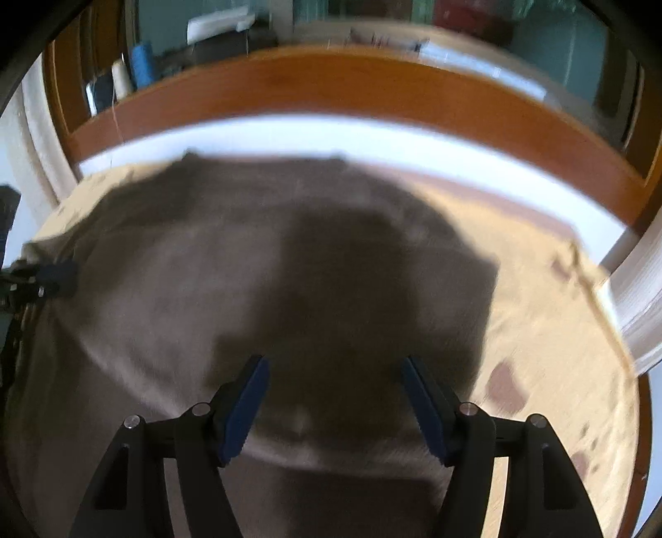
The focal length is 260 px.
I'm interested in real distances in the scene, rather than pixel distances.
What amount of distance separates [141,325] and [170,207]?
0.490ft

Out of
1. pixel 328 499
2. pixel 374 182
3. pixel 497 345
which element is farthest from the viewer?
pixel 374 182

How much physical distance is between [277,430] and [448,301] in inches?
6.11

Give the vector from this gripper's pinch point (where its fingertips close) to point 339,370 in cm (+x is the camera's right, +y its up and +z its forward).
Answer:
(0.2, -1.6, 2.9)

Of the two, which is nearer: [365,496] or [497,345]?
[365,496]

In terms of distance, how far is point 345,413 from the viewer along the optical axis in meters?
0.142

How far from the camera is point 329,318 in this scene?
0.181 metres

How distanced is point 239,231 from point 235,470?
0.206 metres

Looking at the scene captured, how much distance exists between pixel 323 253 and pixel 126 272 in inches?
8.60

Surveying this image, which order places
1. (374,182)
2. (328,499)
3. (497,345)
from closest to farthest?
(328,499) → (497,345) → (374,182)

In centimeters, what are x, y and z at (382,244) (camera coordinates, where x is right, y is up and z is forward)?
(4.1, 3.7, 21.4)

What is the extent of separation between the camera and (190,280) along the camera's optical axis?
0.207 metres

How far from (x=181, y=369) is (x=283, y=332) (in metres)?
0.085

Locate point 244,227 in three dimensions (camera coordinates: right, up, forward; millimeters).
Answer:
(-88, 60, 236)

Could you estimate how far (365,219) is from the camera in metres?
0.226

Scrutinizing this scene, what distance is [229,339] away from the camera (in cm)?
17.6

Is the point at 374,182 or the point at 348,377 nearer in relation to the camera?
the point at 348,377

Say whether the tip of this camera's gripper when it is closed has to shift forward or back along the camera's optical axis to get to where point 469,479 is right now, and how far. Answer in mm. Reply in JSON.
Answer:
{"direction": "back", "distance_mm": 85}

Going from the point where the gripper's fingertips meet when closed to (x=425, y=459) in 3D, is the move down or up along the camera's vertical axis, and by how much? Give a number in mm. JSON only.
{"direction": "down", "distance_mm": 68}

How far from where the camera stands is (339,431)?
13.6cm

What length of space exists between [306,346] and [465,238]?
196mm

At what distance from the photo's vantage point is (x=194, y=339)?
17.5 centimetres

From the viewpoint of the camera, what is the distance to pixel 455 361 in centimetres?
16.0

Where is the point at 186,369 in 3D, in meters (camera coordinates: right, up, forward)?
(-0.109, -0.060, 0.161)

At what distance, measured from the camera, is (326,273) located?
205mm

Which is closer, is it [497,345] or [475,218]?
[497,345]

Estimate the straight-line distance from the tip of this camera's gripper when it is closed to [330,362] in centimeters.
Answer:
3.5
